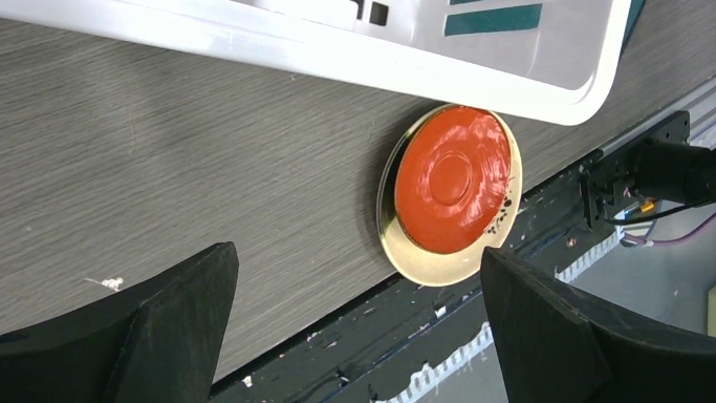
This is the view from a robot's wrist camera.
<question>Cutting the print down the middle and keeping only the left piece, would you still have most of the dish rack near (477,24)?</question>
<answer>no</answer>
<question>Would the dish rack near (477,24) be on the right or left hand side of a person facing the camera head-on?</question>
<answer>left</answer>
